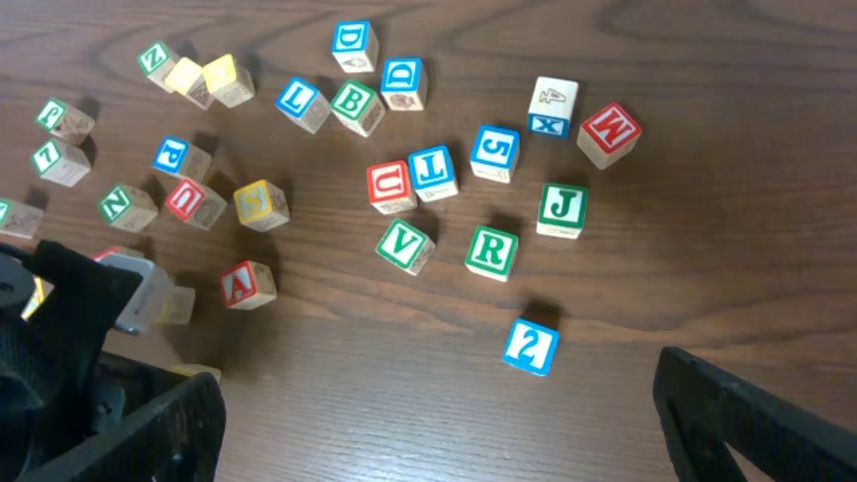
What would it take, sideways and vertically, for the arm to point at the yellow block near (221,68)? Reply in plain English.
Answer: The in-plane displacement between the gripper axis and the yellow block near (221,68) amounts to 18.5 centimeters left and 4.9 centimeters up.
Is 40 centimeters more than the distance from the fingertips to the green picture cube near (492,252)? Write 1 for yes and 0 for no.
Answer: 1
find the forward offset of the yellow block near (221,68) from the fingertips along the tool axis
Reply in plain English.
Answer: The fingertips would draw level with the yellow block near (221,68) after a forward move of 34.4 centimeters.
